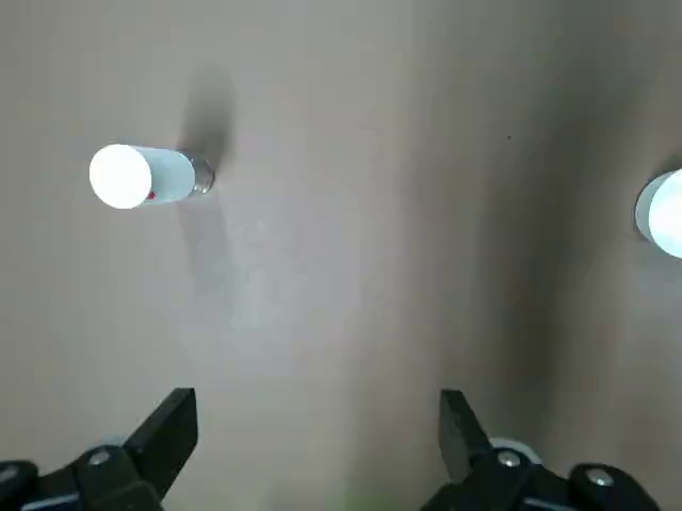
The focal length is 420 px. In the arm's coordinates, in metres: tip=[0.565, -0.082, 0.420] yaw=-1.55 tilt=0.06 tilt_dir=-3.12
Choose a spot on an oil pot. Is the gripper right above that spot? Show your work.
Oil pot: pixel (144, 176)
Spot straight below the gripper: (341, 242)
Gap right in the picture ≈ -0.179 m
Gap up in the picture ≈ 0.088 m
Picture right, in the arm's axes = (cos(yaw), sin(yaw)) = (cos(-1.55), sin(-1.55)) = (0.021, -1.000)
Picture up, in the arm's axes = (-sin(yaw), cos(yaw)) = (1.000, 0.021)
Move = gap right × picture right + gap up × picture up = -0.179 × (0.021, -1.000) + 0.088 × (1.000, 0.021) = (0.084, 0.181) m
Goal = tip + move = (0.565, -0.082) + (0.084, 0.181) = (0.649, 0.099) m
Length of the move = √(0.084² + 0.181²) = 0.200 m
Lined up (within 0.02 m)? 0.200 ≥ 0.02, so no
